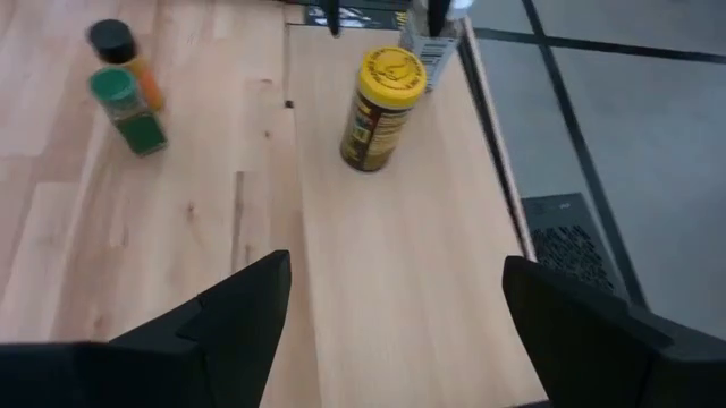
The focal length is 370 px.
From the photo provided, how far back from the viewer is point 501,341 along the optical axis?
30.5cm

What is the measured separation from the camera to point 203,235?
0.44 metres

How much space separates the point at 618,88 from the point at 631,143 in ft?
1.08

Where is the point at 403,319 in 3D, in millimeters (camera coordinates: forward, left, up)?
(297, -31, -91)

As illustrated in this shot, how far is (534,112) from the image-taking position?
1.65 metres

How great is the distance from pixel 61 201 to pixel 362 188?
1.196ft

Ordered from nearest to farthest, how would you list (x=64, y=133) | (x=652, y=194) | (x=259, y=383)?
(x=259, y=383), (x=64, y=133), (x=652, y=194)

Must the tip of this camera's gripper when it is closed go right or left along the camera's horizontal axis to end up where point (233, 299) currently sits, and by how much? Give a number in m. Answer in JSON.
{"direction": "left", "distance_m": 0.037}

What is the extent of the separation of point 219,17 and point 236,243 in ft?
1.25

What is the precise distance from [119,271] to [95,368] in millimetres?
448

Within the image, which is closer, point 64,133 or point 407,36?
point 407,36

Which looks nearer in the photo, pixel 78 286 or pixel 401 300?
pixel 401 300

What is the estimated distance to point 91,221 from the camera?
0.42 m

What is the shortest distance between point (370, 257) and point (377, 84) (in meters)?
0.14

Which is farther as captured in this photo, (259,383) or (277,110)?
(277,110)

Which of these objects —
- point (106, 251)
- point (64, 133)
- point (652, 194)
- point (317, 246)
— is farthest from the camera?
point (652, 194)

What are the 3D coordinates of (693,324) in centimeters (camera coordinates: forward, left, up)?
(136.5, -123.1, -44.1)

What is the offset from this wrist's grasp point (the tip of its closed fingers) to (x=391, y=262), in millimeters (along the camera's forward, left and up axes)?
(205, -13, -29)

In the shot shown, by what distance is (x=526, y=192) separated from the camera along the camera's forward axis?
4.793 ft

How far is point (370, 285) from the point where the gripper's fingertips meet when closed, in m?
0.20

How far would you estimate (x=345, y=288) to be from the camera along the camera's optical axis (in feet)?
0.98

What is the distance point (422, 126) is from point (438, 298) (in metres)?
0.17

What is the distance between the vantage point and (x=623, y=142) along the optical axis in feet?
5.50

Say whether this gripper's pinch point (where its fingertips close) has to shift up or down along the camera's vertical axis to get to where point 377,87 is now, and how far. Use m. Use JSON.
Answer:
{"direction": "up", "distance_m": 0.099}

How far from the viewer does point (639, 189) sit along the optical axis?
5.190ft

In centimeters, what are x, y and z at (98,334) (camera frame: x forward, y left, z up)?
(38.0, 27.9, -13.4)

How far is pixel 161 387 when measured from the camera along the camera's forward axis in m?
0.05
